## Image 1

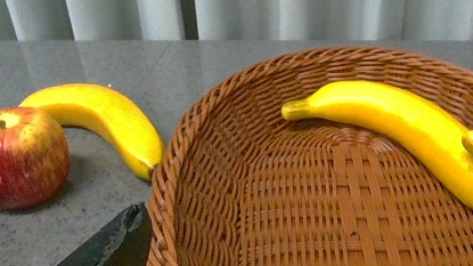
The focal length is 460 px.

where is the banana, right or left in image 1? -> left
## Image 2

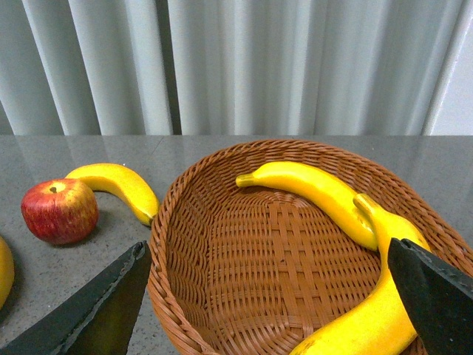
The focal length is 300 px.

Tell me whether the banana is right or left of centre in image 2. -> left
